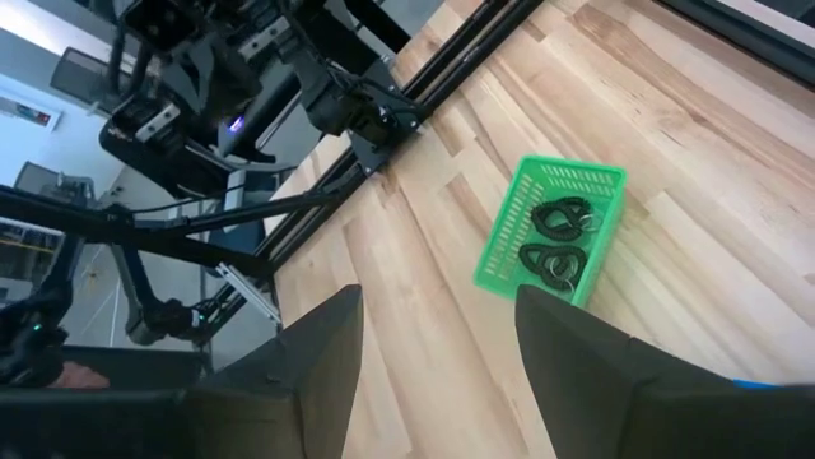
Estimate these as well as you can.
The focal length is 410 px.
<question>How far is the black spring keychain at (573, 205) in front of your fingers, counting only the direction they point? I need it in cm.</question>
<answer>About 33.3 centimeters</answer>
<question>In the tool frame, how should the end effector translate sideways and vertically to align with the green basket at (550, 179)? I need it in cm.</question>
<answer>Right 15.2 centimeters; down 5.0 centimeters</answer>
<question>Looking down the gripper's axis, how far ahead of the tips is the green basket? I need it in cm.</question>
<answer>About 35.4 centimeters</answer>
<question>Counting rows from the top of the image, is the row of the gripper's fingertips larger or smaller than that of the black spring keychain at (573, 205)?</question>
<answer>Larger</answer>
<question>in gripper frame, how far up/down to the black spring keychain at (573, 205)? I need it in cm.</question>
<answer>Down 7.5 centimeters</answer>
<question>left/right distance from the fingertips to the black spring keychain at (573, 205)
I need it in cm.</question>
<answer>Right 17.3 centimeters</answer>
